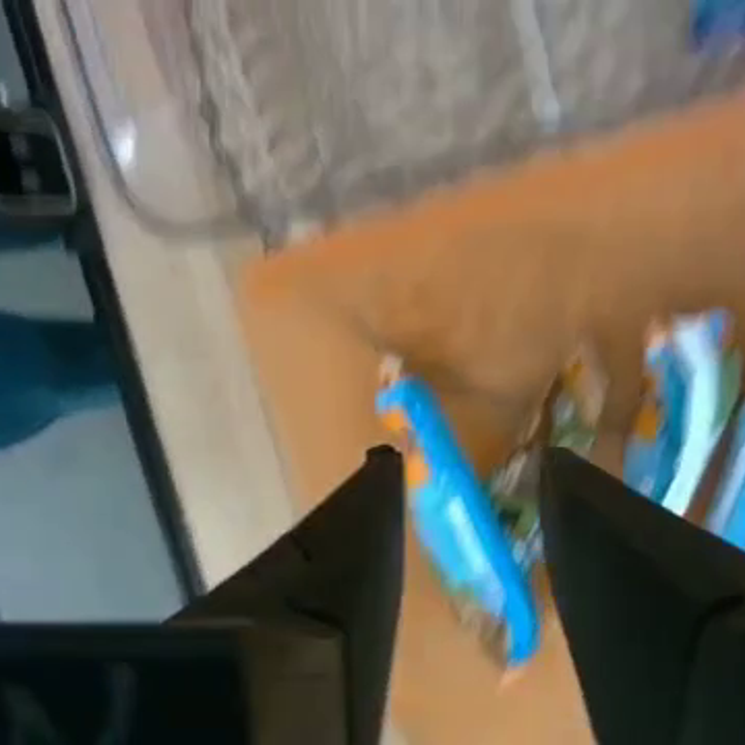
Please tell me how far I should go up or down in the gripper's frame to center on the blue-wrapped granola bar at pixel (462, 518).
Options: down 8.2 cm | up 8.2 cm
down 8.2 cm
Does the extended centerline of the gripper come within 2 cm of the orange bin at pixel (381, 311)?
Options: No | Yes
No
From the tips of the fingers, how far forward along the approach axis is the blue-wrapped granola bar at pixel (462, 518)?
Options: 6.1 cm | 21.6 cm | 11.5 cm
11.5 cm
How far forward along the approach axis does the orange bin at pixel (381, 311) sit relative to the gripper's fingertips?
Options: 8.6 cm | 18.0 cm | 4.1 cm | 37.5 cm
18.0 cm
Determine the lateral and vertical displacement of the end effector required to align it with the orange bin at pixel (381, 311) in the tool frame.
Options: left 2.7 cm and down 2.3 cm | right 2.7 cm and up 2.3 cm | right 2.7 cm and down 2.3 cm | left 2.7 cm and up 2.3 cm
left 2.7 cm and down 2.3 cm
